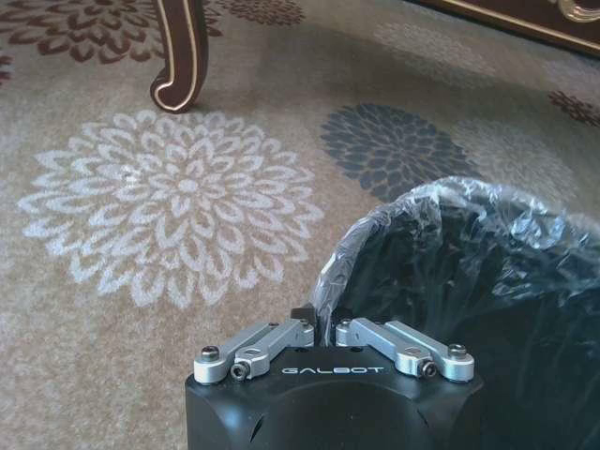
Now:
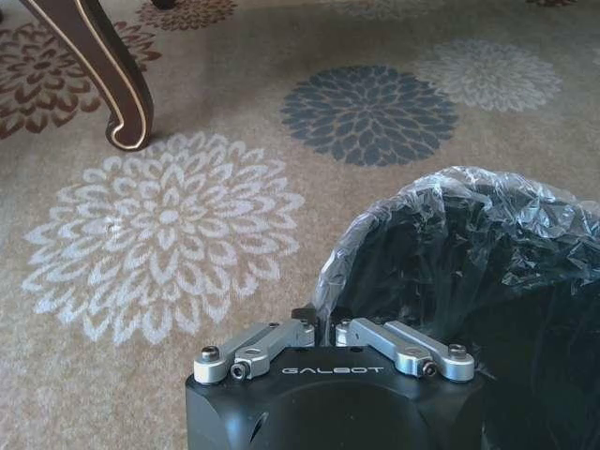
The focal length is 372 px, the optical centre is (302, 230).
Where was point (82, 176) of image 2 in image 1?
[113, 118]
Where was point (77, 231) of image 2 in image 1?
[91, 168]
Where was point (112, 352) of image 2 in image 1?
[93, 300]
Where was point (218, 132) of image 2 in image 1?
[258, 124]
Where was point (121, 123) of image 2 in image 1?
[170, 81]
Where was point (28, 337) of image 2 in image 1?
[8, 256]
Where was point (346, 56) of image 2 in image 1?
[393, 99]
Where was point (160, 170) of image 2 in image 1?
[192, 139]
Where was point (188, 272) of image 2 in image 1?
[193, 246]
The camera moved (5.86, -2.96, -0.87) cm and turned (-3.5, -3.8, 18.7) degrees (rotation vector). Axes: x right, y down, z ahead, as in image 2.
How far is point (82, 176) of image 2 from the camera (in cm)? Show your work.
Same point in image 1: (113, 118)
Lens distortion: small
With the camera's turn undone = (113, 118) rotated by (3.5, 3.8, -18.7) degrees = (111, 159)
Disparity in x = 111 - 82 = 29 px
Pixels from centre = 111 - 302 = -191 px
Depth = (focal length · move right - pixels from centre · move ahead) / disparity = (372 · 5.86 - (-191) · (-0.87)) / 29 = (2179.92 - 166.17) / 29 = 2013.75 / 29 = 69.4 cm
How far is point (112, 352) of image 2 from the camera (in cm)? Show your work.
Same point in image 1: (93, 300)
Lens distortion: small
With the camera's turn undone = (93, 300) rotated by (3.5, 3.8, -18.7) degrees = (155, 332)
Disparity in x = 155 - 112 = 43 px
Pixels from centre = 155 - 302 = -147 px
Depth = (focal length · move right - pixels from centre · move ahead) / disparity = (372 · 5.86 - (-147) · (-0.87)) / 43 = (2179.92 - 127.89) / 43 = 2052.03 / 43 = 47.7 cm
